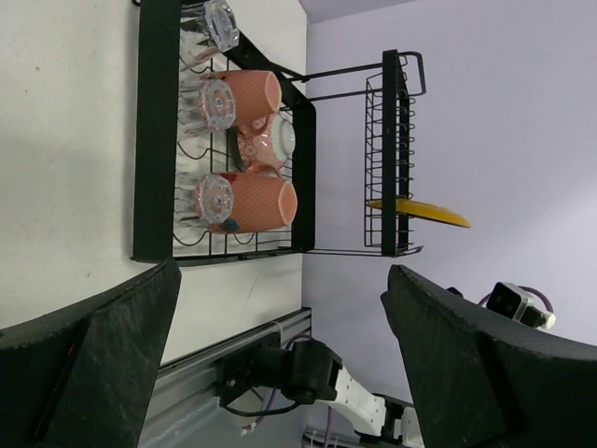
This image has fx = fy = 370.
> Out of pixel (558, 130) and pixel (23, 85), which one is the farther away?
pixel (558, 130)
> what's the real distance pixel (528, 140) to pixel (558, 130)
around 5.4 centimetres
> Based on this photo, what's the distance between pixel (359, 284) and pixel (116, 97)?
around 63.8 centimetres
> Estimate the distance between the camera and pixel (528, 140).
around 73.5 centimetres
> Tell me how far into the scene pixel (359, 284) sits, measured from the camera.
around 84.5 centimetres
> Who's farther from the camera here, pixel (116, 97) or pixel (134, 393)?
pixel (116, 97)
> Work out how far pixel (503, 127) is from the camera's viewpoint.
around 75.2 centimetres
> Estimate the true distance between pixel (503, 127) and pixel (23, 85).
around 80.1 centimetres
